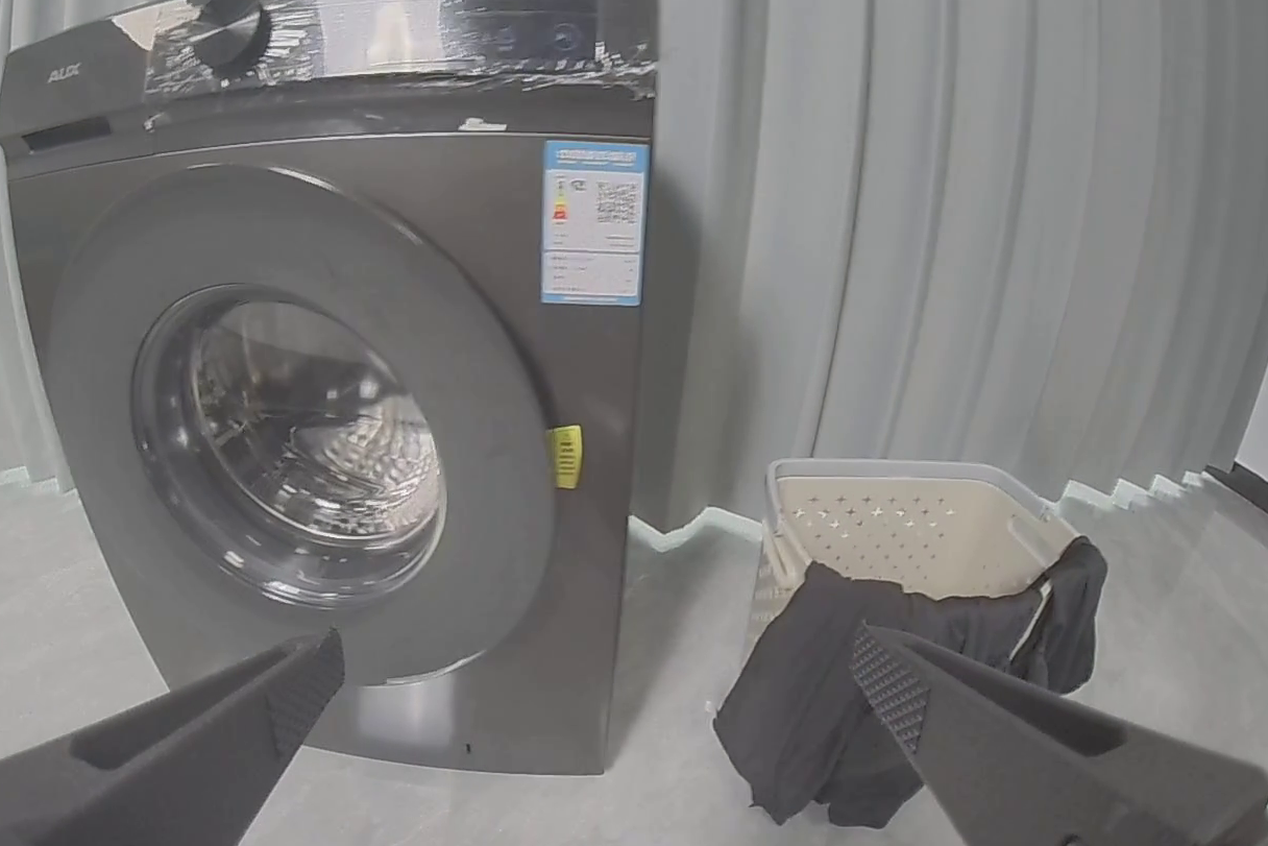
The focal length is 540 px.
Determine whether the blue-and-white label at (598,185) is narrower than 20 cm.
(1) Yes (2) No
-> (1) Yes
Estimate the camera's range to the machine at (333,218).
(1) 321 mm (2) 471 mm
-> (1) 321 mm
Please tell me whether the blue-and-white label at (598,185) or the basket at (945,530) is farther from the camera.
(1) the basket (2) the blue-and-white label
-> (1) the basket
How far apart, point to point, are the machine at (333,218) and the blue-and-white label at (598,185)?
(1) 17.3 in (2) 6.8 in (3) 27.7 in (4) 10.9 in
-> (2) 6.8 in
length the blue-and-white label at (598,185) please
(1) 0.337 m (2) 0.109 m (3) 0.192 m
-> (2) 0.109 m
